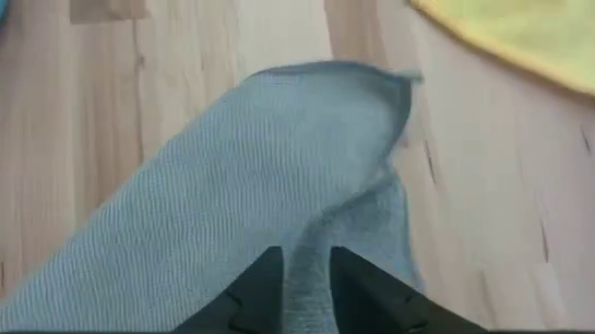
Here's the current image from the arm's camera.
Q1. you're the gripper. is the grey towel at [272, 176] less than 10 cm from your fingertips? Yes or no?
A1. yes

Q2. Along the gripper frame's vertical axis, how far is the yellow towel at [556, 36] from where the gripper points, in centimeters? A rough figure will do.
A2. up by 7 cm

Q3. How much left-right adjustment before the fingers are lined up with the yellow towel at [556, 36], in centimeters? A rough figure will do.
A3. right by 13 cm

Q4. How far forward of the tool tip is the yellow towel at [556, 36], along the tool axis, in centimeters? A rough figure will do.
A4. about 10 cm

